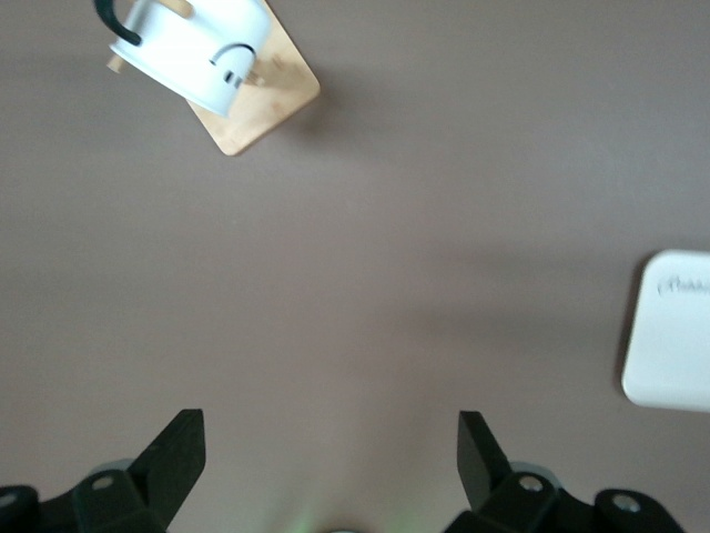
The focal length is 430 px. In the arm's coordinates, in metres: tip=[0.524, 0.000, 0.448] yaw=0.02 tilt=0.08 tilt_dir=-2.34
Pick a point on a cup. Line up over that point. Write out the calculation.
Cup: at (194, 50)
Spot straight below the gripper: (370, 267)
Offset right in the picture: about -0.111 m
Offset up in the picture: about 0.198 m
Picture right, in the arm's axes = (cos(yaw), sin(yaw)) = (cos(0.02), sin(0.02)) = (1.000, 0.020)
Picture up, in the arm's axes = (-sin(yaw), cos(yaw)) = (-0.020, 1.000)
Move = offset right * picture right + offset up * picture up = -0.111 * (1.000, 0.020) + 0.198 * (-0.020, 1.000) = (-0.115, 0.196) m
Goal = tip + move = (0.524, 0.000) + (-0.115, 0.196) = (0.409, 0.196) m
Length of the move = sqrt((-0.115)^2 + 0.196^2) = 0.227 m
Lined up to begin with (within 0.02 m)? 0.227 >= 0.02, so no
